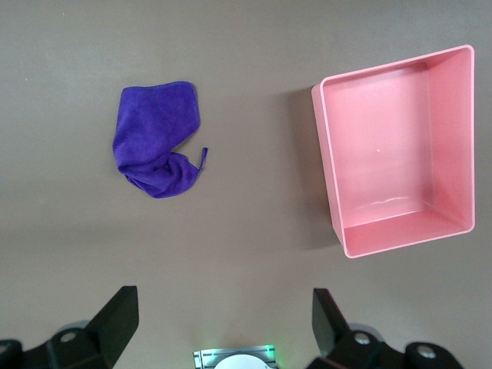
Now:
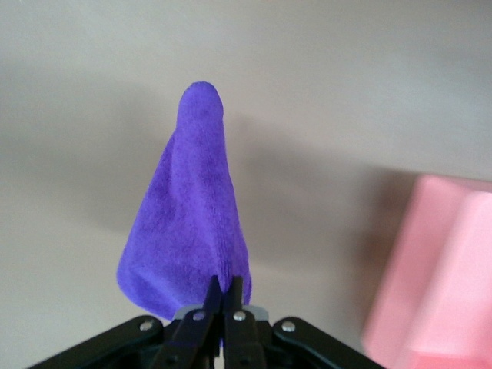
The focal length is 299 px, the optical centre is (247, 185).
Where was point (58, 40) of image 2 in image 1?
[54, 94]
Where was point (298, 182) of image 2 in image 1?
[229, 125]
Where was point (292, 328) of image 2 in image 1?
on the gripper
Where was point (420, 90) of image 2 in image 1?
[279, 33]
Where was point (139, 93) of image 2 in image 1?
[109, 106]
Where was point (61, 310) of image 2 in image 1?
[116, 269]
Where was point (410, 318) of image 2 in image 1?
[333, 184]
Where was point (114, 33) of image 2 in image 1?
[82, 77]
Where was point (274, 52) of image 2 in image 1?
[177, 49]
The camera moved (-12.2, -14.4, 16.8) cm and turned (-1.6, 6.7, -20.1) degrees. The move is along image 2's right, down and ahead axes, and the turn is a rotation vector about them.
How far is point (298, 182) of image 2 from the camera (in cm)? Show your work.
Match in image 1: (229, 125)
Lens distortion: small
Without the rotation = (229, 125) rotated by (1.6, -6.7, 20.1) degrees = (218, 107)
Parallax in x = 218 - 298 = -80 px
Pixels from centre = 218 - 247 = -29 px
Depth = (focal length * move right - pixels from centre * move ahead) / parallax = (299 * (-12.2) - (-29) * 16.8) / (-80) = (-3647.8 - (-487.2)) / (-80) = -3160.6 / (-80) = 39.5 cm
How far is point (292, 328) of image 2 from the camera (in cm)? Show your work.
Match in image 1: it moves with the camera, so can't triangulate
Depth by eye: about 10.7 cm
